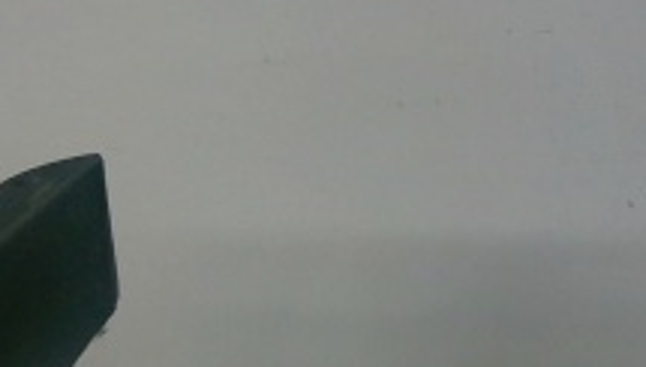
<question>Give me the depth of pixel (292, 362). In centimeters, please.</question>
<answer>17.2 cm.</answer>
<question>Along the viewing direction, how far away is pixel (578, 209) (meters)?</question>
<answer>0.185 m.</answer>
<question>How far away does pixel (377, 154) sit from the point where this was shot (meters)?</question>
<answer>0.205 m.</answer>
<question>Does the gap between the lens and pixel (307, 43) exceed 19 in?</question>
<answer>No.</answer>
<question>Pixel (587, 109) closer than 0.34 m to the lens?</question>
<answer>Yes.</answer>
